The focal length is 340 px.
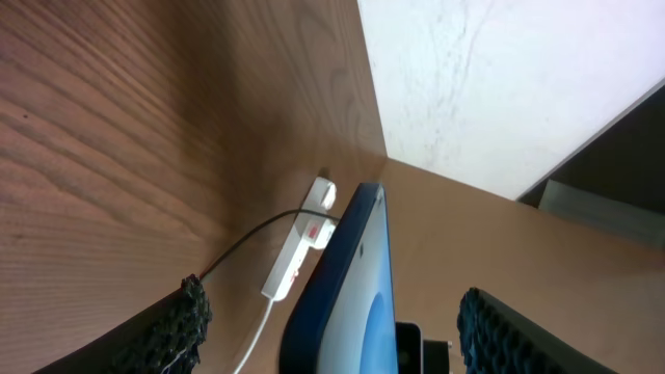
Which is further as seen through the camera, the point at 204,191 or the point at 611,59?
the point at 611,59

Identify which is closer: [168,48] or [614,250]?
[168,48]

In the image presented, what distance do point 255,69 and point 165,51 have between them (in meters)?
0.099

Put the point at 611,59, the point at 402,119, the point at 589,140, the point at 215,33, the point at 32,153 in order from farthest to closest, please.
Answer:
the point at 402,119, the point at 589,140, the point at 611,59, the point at 215,33, the point at 32,153

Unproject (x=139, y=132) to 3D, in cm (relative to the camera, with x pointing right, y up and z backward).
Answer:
(-13.2, 3.7, -22.6)

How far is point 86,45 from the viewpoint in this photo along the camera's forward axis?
0.177 m

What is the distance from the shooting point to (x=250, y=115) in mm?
332

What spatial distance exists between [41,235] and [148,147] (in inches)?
3.17

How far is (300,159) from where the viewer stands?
474 millimetres

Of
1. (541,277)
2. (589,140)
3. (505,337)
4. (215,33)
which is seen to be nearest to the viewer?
(505,337)

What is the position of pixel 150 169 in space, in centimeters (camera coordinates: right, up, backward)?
(-13.5, 1.3, -24.6)

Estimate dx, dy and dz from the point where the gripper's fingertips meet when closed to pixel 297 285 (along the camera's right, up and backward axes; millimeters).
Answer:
(-76, -167, -597)

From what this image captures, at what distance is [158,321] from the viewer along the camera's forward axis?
0.074 m

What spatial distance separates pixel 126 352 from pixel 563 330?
93.5cm

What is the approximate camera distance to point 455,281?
84.9 centimetres

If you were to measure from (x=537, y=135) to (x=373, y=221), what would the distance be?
1.838 feet

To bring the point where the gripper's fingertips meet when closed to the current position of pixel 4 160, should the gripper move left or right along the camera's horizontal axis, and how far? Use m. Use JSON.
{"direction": "left", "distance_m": 0.162}

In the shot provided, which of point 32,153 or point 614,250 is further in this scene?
point 614,250

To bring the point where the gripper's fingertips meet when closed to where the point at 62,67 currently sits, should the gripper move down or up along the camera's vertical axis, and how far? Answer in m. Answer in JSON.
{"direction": "up", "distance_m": 0.095}

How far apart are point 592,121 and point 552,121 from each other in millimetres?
51

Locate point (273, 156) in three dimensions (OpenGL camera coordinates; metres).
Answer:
(-0.073, 0.037, -0.404)

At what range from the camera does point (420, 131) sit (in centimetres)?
74.0

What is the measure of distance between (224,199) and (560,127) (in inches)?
19.42

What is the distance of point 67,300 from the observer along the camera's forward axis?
0.739 ft

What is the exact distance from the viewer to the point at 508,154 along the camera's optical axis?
0.659 m

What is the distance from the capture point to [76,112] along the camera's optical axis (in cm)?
18.5

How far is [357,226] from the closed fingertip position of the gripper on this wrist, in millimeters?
24
